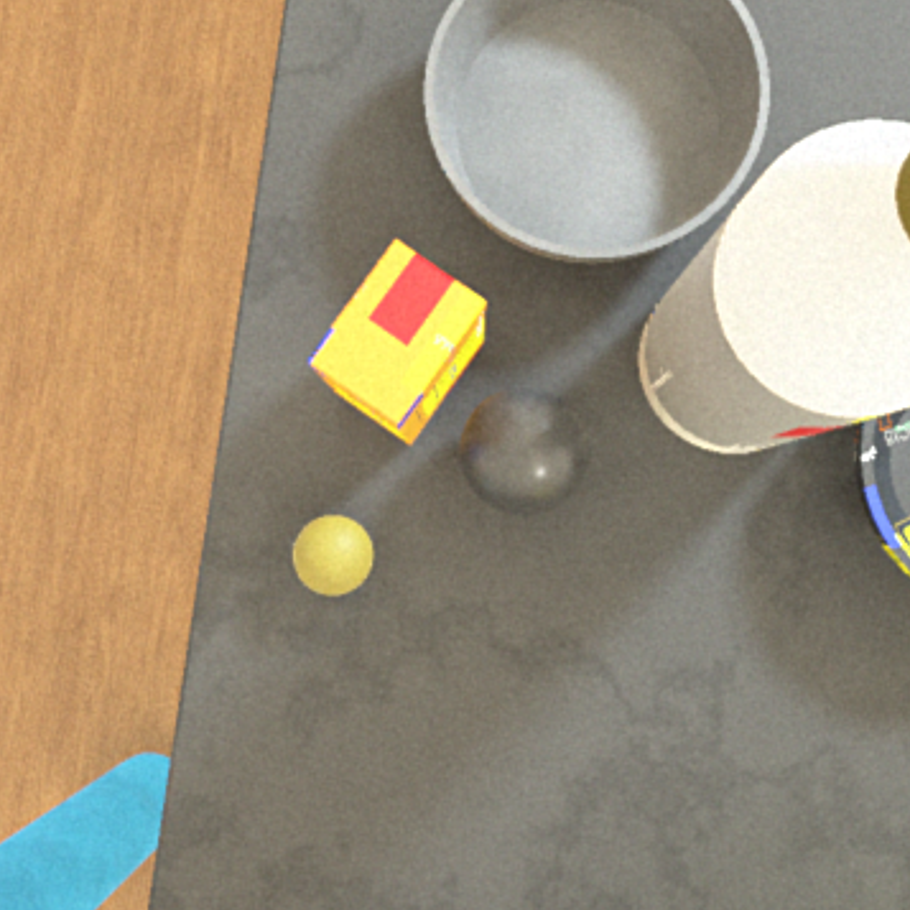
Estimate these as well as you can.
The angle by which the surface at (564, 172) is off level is 0 deg.
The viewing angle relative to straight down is 4 deg.
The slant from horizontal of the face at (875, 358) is 64 deg.
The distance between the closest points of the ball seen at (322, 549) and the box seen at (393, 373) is 3.2 cm.
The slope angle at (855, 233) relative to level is 64 deg.
